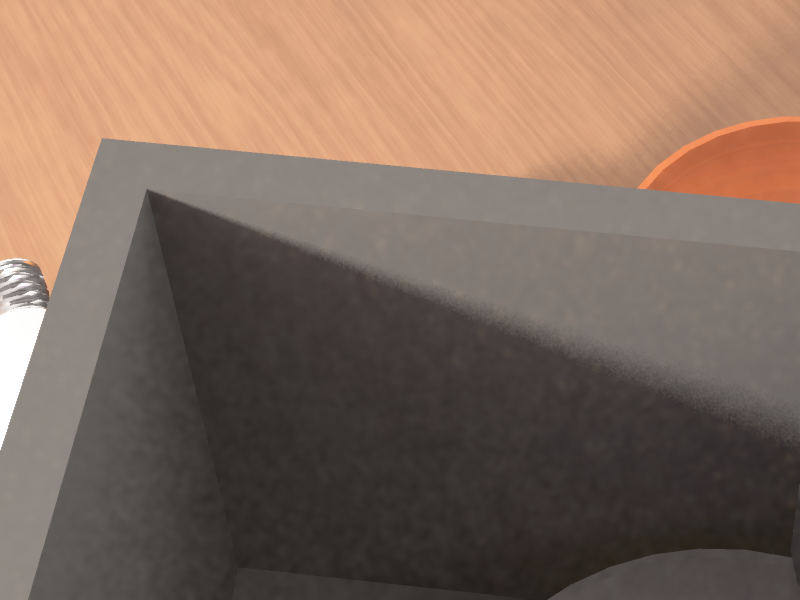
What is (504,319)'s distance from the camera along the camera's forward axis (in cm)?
28.8

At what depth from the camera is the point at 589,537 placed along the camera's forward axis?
0.39 metres

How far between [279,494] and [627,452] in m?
0.11

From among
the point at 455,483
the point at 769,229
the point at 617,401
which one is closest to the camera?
the point at 769,229

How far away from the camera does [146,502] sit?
0.949 feet

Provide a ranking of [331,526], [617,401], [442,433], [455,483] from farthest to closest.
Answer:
[331,526]
[455,483]
[442,433]
[617,401]

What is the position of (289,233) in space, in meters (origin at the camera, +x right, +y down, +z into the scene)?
(-0.025, -0.015, 0.269)

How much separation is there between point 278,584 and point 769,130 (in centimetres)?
27.8

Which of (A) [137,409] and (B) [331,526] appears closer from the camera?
(A) [137,409]

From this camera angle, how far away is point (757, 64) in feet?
1.95

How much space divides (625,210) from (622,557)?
6.82 inches

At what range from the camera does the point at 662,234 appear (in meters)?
0.26

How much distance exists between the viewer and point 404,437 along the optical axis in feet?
1.13

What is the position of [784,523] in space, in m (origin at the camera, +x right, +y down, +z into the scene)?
(0.116, 0.067, 0.363)

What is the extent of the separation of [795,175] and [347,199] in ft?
1.06

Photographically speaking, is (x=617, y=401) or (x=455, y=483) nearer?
(x=617, y=401)

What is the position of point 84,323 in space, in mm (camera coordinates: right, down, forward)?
(-63, 5, 241)

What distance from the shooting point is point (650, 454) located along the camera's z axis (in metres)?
0.34

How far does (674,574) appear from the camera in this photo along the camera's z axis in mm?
344

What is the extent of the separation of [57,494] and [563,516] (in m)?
0.20

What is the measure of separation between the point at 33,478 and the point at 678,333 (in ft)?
0.49

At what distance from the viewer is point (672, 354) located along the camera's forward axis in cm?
29.3
